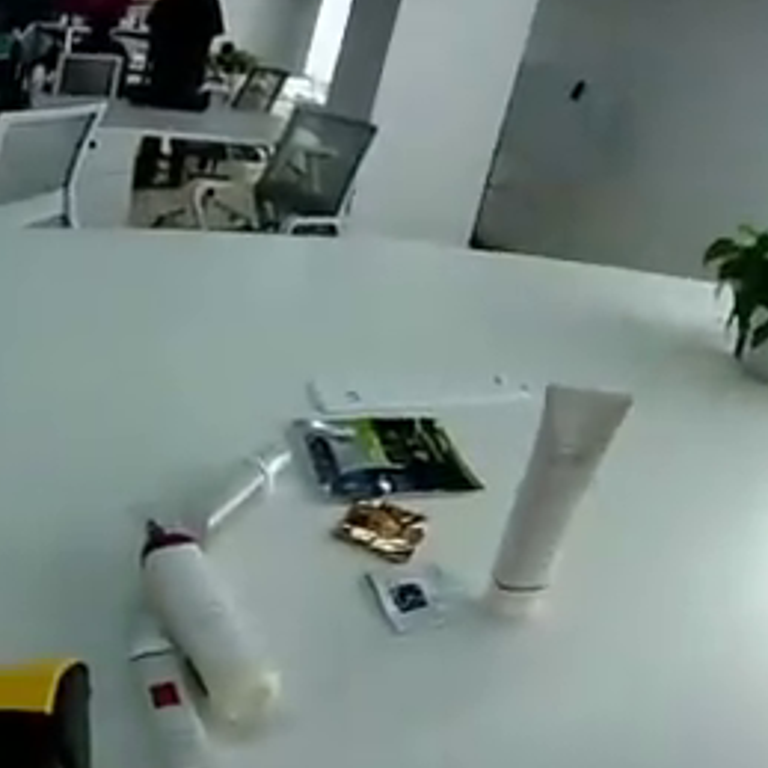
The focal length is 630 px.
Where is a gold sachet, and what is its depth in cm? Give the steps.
Pixel: (381, 535)
Edge pixels: (349, 509), (419, 547)
Size in the image = sqrt((419 - 349)^2 + (547 - 509)^2) = 80 px
True size: about 6.5 cm
Distance = focal length * true size / size in the image = 630 * 6.5 / 80 = 51.2 cm
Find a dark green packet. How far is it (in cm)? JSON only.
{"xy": [386, 455], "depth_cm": 57.8}
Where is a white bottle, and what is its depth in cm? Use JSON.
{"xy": [217, 633], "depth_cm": 31.8}
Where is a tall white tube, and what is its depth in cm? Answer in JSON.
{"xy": [558, 493], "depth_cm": 38.5}
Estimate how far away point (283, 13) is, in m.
5.160
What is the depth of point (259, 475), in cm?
46.9
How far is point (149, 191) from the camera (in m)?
3.856
